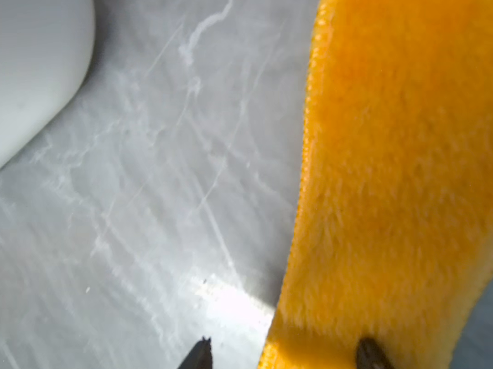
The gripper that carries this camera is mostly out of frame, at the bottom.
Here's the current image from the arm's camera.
vertical gripper-frame offset to the orange-yellow insole at <448, 128>? Measure in inches.
Answer: 2.5 up
How far in the gripper's pointing direction does the orange-yellow insole at <448, 128> lie beyond the fingertips? Measure in inches. Just the number.
Answer: 0.8
need to line the fingers up with the orange-yellow insole at <448, 128>, which way, left or right?
Answer: right
